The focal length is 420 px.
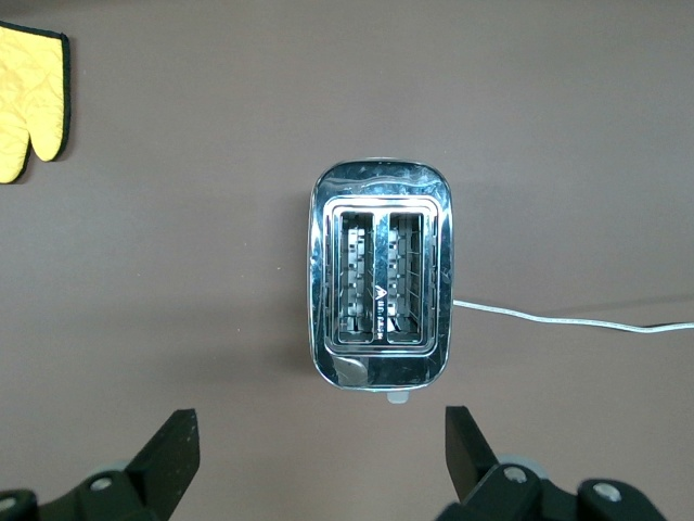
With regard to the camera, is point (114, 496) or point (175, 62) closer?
point (114, 496)

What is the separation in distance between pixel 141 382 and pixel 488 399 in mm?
530

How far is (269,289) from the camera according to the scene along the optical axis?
0.629 metres

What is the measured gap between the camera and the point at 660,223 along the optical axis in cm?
62.4

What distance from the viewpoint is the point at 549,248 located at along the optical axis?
0.626 meters

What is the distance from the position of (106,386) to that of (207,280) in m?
0.227

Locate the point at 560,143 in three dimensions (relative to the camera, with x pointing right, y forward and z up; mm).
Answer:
(312, 618, 175)

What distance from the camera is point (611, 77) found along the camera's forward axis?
612 mm

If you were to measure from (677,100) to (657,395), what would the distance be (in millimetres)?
444

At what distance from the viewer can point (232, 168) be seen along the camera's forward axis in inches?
24.39

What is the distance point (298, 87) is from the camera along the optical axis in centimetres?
61.3

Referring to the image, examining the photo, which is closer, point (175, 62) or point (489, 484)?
point (489, 484)

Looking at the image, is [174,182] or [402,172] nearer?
[402,172]

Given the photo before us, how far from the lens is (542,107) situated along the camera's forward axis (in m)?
0.615

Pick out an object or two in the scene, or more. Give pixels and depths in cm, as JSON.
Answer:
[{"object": "toaster", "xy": [380, 277], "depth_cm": 44.5}]

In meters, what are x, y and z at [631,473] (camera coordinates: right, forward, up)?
(0.436, 0.644, -0.327)

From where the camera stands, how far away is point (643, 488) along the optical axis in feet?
2.116

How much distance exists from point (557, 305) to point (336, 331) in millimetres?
374
